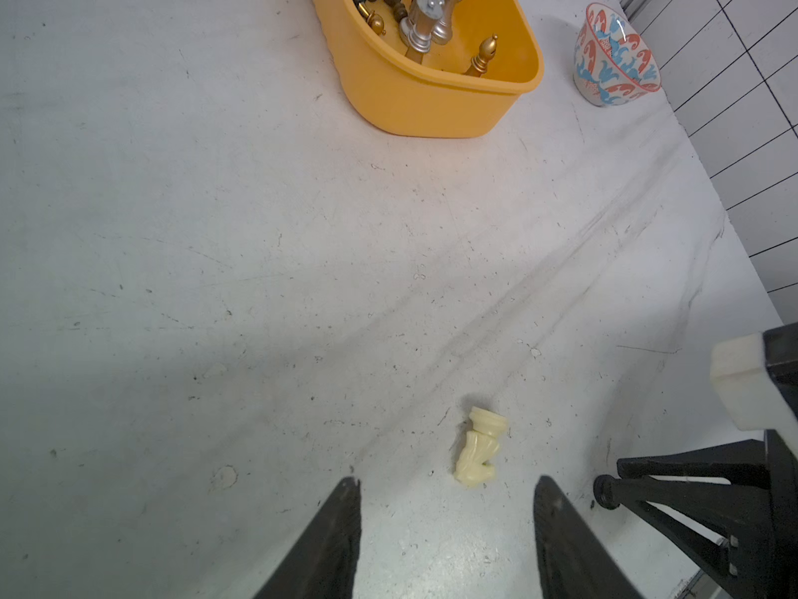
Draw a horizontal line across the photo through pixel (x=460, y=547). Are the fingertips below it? no
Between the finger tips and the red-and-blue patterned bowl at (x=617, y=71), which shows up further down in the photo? the finger tips
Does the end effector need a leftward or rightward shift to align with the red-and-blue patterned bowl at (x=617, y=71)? right
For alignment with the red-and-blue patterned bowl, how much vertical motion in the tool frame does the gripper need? 5.1 in up
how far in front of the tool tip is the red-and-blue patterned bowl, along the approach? 14.5 in
